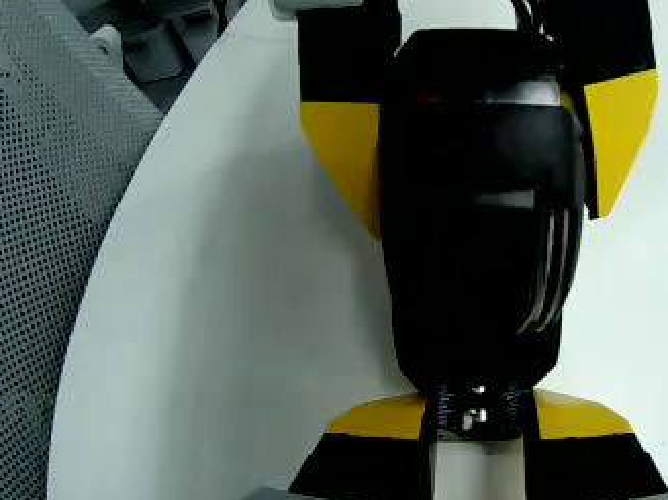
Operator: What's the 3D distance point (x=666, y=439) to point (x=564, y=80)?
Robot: 4.6 inches
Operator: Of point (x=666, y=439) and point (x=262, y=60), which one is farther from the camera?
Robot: point (x=262, y=60)
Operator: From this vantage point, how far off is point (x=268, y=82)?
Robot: 10.0 inches
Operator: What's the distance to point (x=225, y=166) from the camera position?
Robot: 8.7 inches
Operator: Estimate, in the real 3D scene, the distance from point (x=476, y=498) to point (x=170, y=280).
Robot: 5.9 inches
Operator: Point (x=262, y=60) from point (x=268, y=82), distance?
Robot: 1.3 inches
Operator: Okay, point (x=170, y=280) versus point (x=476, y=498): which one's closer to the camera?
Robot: point (x=476, y=498)
